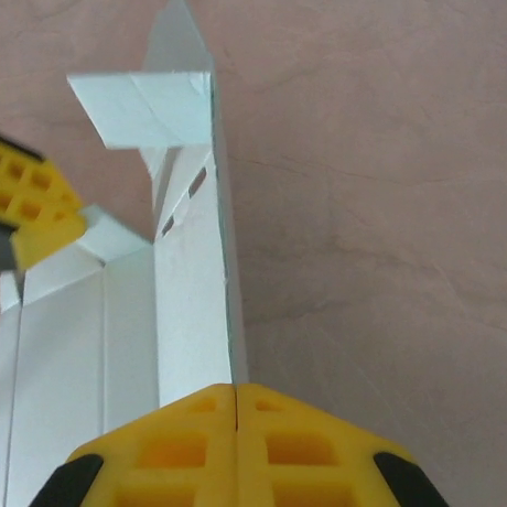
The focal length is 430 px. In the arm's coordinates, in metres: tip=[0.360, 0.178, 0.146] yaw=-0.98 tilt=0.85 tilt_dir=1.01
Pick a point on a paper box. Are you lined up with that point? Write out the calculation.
Paper box: pixel (122, 324)
Where the gripper would land if lowered vertically: (355, 389)
Gap right in the picture ≈ -0.128 m
Gap up in the picture ≈ 0.037 m
Picture right, in the arm's axes = (cos(yaw), sin(yaw)) = (cos(-0.98), sin(-0.98)) = (0.557, -0.830)
Picture up, in the arm's axes = (-sin(yaw), cos(yaw)) = (0.830, 0.557)
Move = gap right × picture right + gap up × picture up = -0.128 × (0.557, -0.830) + 0.037 × (0.830, 0.557) = (-0.041, 0.127) m
Target = tip + move = (0.360, 0.178) + (-0.041, 0.127) = (0.319, 0.305) m
Distance to move = √((-0.041)² + 0.127²) = 0.133 m
Lined up (within 0.02 m)? 0.133 ≥ 0.02, so no
